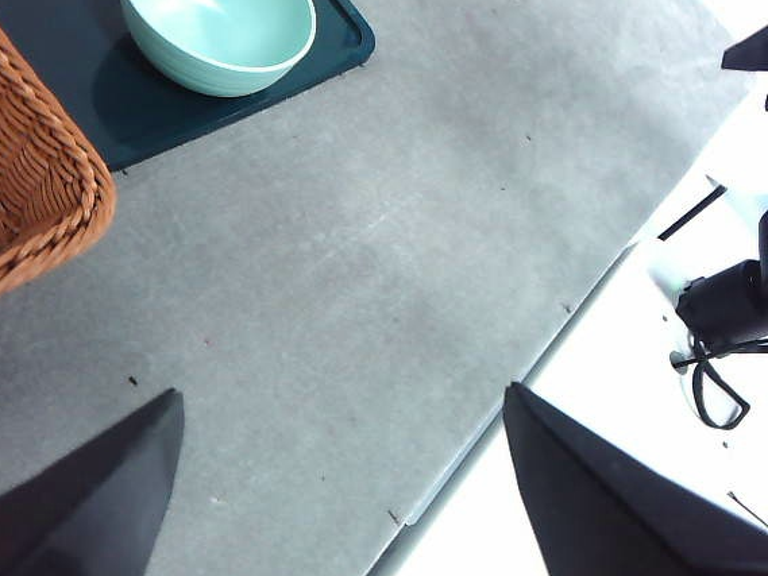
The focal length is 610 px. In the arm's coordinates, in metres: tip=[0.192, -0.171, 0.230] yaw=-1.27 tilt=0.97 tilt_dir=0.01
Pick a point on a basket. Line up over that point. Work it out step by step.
Basket: at (10, 190)
Where the gripper would land: (179, 538)
Offset right in the image ≈ -0.108 m
Offset up in the image ≈ 0.150 m
Image right, in the arm's axes = (cos(yaw), sin(yaw)) = (cos(-1.27), sin(-1.27)) = (0.296, -0.955)
Image up, in the arm's axes = (-sin(yaw), cos(yaw)) = (0.955, 0.296)
Move = offset right · image right + offset up · image up = -0.108 · (0.296, -0.955) + 0.150 · (0.955, 0.296) = (0.111, 0.148) m
Target = tip + move = (0.192, -0.171) + (0.111, 0.148) = (0.303, -0.023) m
Distance to move = √(0.111² + 0.148²) = 0.185 m
Lined up before the move (within 0.02 m)? 0.185 ≥ 0.02, so no
